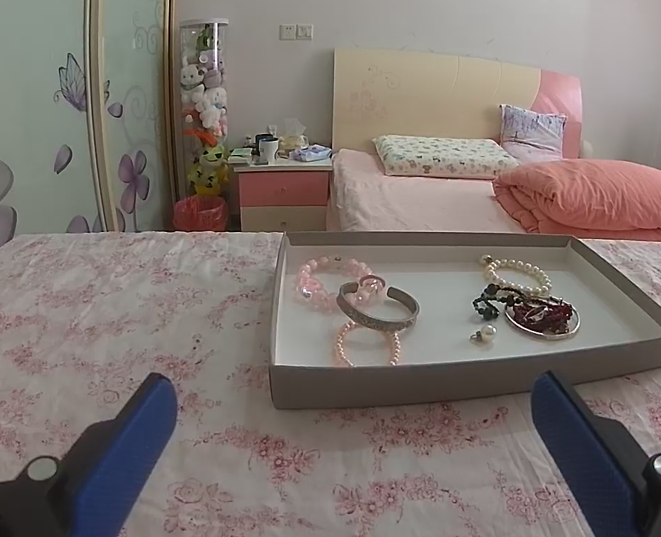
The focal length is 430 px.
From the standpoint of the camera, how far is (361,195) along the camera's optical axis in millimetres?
1633

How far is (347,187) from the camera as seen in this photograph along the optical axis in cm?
174.7

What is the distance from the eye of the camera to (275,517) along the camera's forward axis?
18.8 cm

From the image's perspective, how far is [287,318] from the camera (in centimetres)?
34.5

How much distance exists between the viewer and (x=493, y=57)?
210.2 cm

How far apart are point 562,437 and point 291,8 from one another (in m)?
2.354

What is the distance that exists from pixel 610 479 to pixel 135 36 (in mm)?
2039

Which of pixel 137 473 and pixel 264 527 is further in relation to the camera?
pixel 264 527

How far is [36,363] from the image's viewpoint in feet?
0.899

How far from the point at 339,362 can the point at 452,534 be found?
0.146 meters

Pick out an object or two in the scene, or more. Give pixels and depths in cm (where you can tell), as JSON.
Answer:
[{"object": "flowery bed", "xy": [76, 306], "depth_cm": 34.9}, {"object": "grey tray", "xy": [427, 378], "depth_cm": 24.9}, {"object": "bracelets", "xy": [377, 306]}]

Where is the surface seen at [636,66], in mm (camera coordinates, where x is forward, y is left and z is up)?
(2102, -2019, 1349)

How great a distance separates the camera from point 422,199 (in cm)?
160.4

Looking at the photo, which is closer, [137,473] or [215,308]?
[137,473]

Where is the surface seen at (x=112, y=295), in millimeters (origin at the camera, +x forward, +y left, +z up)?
(372, 207, -26)

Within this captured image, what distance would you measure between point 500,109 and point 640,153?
4.176ft

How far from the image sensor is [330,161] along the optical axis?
80.53 inches

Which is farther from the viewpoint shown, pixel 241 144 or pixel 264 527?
pixel 241 144
